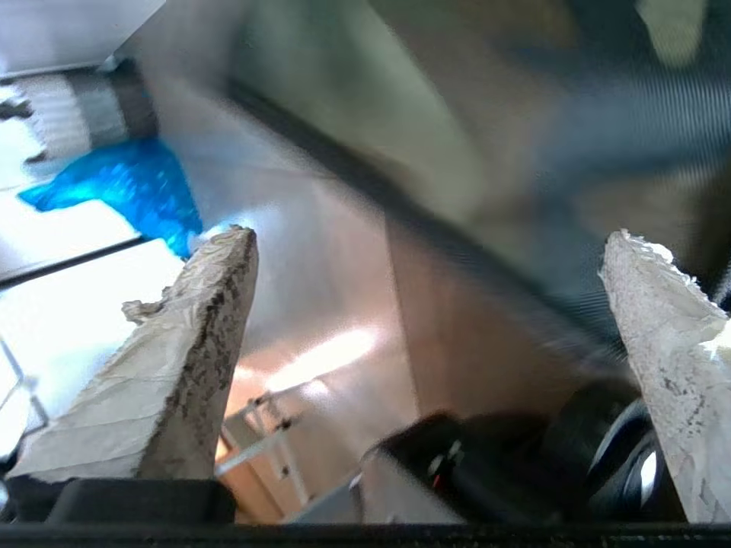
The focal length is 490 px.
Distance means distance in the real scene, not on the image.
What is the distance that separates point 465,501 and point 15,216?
6.475ft

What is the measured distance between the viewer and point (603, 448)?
414mm

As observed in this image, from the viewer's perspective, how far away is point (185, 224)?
192.0 cm

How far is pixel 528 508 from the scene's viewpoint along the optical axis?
14.26 inches

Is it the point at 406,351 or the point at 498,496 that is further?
the point at 406,351

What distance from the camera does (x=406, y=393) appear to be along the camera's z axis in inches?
36.38

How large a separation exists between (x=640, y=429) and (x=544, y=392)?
0.168 meters

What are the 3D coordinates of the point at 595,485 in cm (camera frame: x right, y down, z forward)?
(18.9, 17.4, 39.5)

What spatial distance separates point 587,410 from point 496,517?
13.8 centimetres

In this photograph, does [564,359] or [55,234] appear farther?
[55,234]

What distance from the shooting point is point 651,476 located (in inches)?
17.15

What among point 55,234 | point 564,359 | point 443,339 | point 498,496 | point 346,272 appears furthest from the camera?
point 55,234

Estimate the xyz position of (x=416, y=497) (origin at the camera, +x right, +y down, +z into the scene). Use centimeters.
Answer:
(4.3, 18.8, 41.1)

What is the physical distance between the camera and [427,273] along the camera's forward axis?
0.731m

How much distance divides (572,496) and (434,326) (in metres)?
0.403

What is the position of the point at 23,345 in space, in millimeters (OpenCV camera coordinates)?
(-1291, 269, 1912)

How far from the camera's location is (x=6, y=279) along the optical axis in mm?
1829

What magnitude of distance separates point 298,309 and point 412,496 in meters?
0.915

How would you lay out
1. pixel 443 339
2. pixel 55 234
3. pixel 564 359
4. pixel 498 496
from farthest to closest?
1. pixel 55 234
2. pixel 443 339
3. pixel 564 359
4. pixel 498 496

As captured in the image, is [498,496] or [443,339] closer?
[498,496]

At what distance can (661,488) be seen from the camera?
44.3cm

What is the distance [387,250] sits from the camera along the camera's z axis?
0.799 m

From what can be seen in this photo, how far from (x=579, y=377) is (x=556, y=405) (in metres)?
0.061
